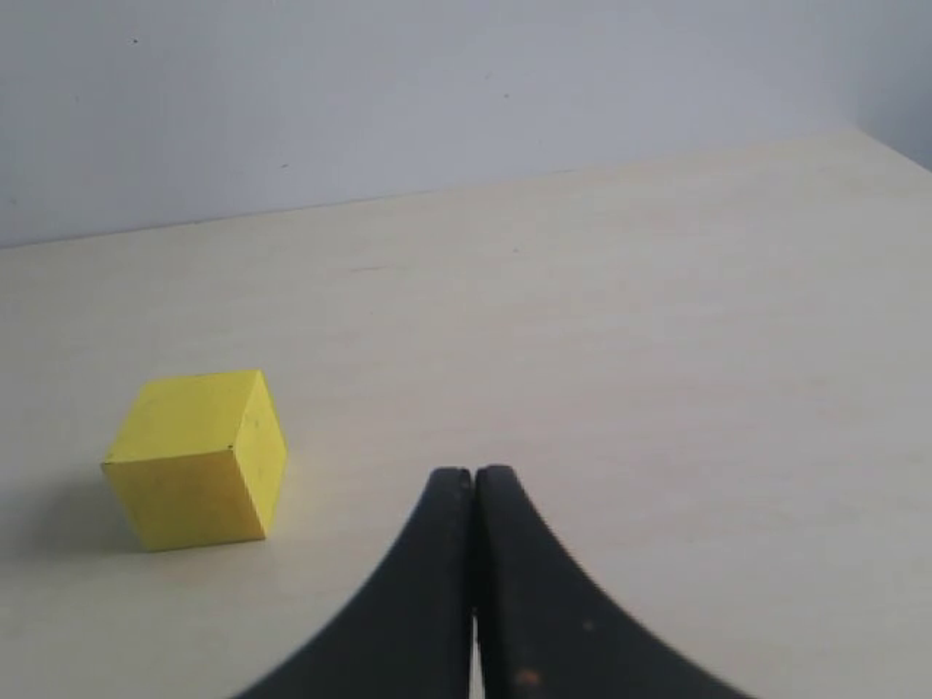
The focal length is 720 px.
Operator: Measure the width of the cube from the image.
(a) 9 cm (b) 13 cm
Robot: (a) 9 cm
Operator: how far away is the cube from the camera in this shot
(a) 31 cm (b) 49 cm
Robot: (a) 31 cm
